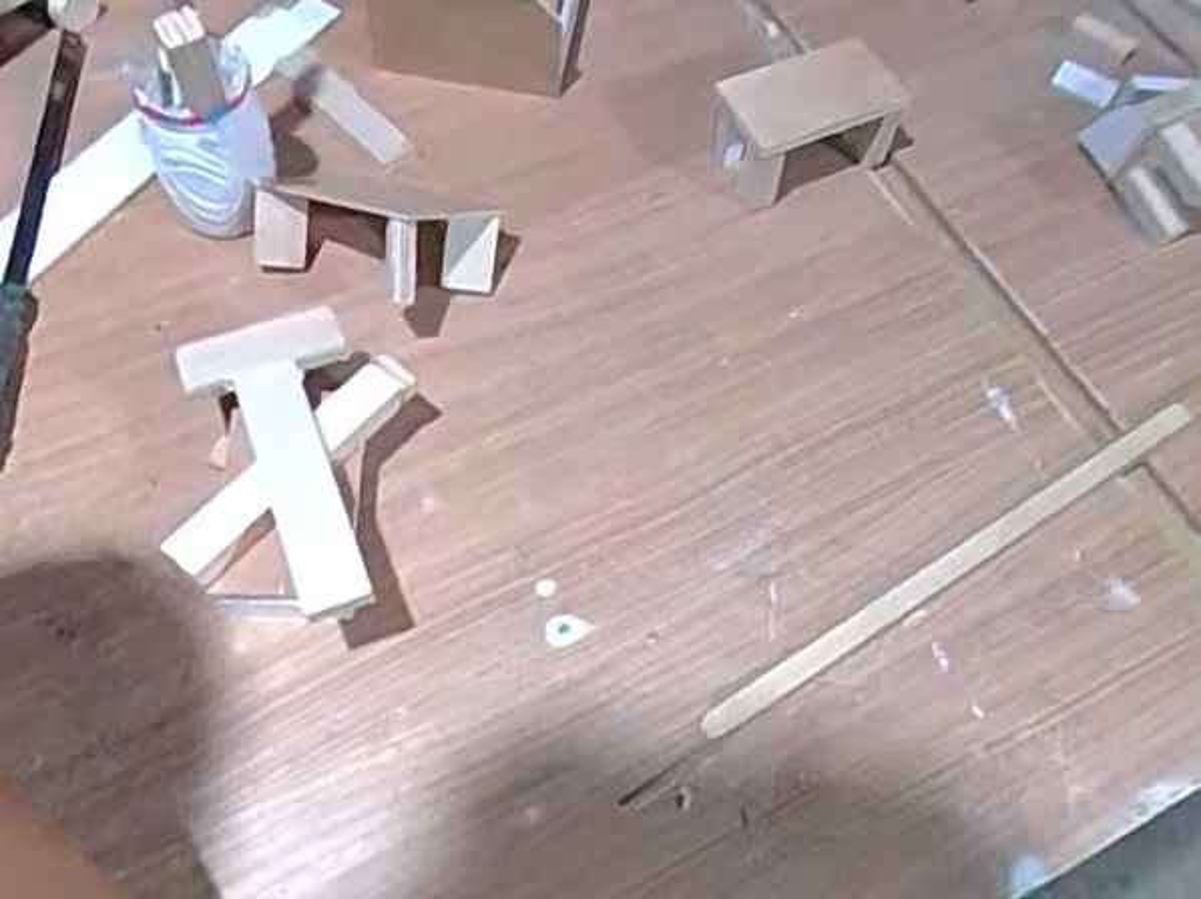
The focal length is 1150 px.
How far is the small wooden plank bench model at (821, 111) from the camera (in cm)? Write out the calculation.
Endpoints: (715, 157), (903, 87)
Actual size ≈ 12.4 cm
Size in the image = sqrt((903 - 715)^2 + (157 - 87)^2) = 201 px
Depth = focal length * actual size / size in the image = 1150 * 12.4 / 201 = 70.9 cm
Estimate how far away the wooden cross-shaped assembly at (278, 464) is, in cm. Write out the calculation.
Endpoints: (313, 306), (313, 619)
Actual size ≈ 15.3 cm
Size in the image = 619 - 306 = 313 px
Depth = focal length * actual size / size in the image = 1150 * 15.3 / 313 = 56.2 cm
